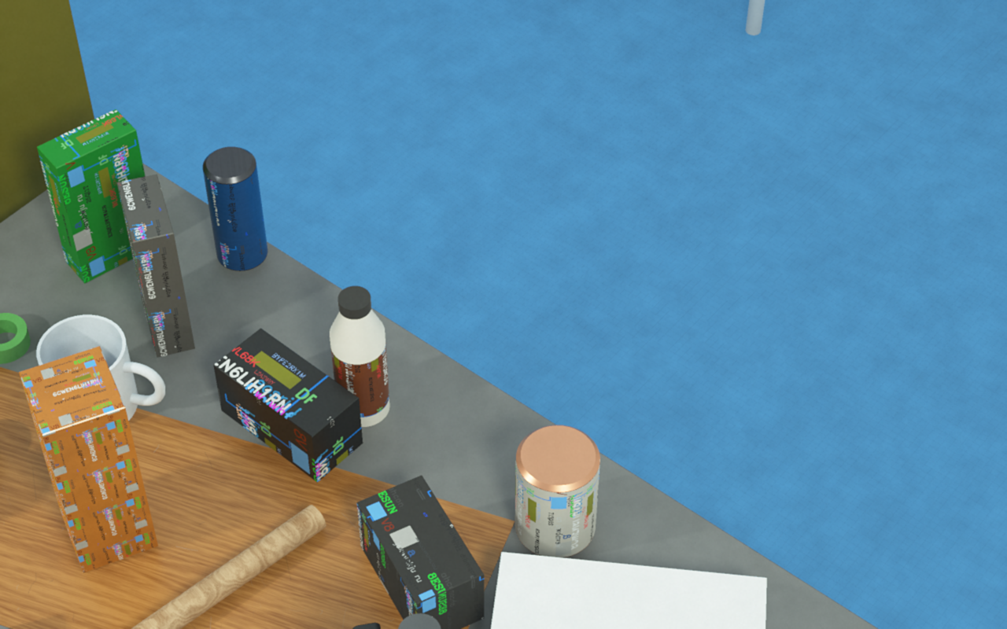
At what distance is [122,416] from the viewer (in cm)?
155.2

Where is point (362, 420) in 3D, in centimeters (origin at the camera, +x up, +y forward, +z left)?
(-10.1, 178.4, 13.5)

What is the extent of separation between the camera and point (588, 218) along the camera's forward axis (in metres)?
3.117

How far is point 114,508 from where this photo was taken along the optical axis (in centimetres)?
163.2

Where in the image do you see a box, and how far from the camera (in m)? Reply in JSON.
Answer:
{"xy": [90, 457], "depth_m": 1.572}

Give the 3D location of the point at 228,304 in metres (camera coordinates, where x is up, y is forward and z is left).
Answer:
(0.010, 1.896, 0.280)

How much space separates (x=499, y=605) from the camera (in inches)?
62.34

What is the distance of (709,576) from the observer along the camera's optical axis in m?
1.603

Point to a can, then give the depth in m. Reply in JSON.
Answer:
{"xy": [235, 207], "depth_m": 1.853}

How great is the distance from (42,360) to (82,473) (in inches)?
8.34

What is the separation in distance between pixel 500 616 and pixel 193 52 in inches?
80.33

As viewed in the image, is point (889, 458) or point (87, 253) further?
point (889, 458)

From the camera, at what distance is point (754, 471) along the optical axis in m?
2.768

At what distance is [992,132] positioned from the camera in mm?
3261

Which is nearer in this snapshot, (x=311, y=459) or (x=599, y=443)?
(x=311, y=459)

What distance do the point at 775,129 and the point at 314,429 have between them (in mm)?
1748

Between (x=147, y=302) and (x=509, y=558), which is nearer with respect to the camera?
(x=509, y=558)

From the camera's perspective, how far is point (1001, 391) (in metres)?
2.872

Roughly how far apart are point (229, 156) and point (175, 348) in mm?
198
